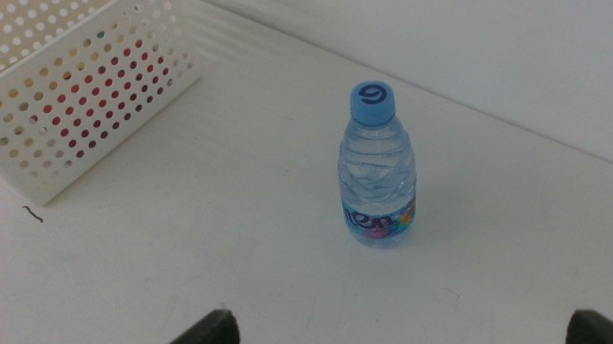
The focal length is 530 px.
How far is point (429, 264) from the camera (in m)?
0.47
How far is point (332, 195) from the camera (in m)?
0.52
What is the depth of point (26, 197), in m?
0.49
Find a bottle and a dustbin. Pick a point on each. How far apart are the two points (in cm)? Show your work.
Bottle: at (378, 169), depth ~ 39.4 cm
Dustbin: at (81, 95), depth ~ 48.7 cm
Offset in the image plane ~ 28.2 cm
Depth offset = 48.7 - 39.4 = 9.3 cm
Distance = sqrt(offset in the image plane**2 + depth offset**2) = sqrt(28.2**2 + 9.3**2) = 29.7 cm
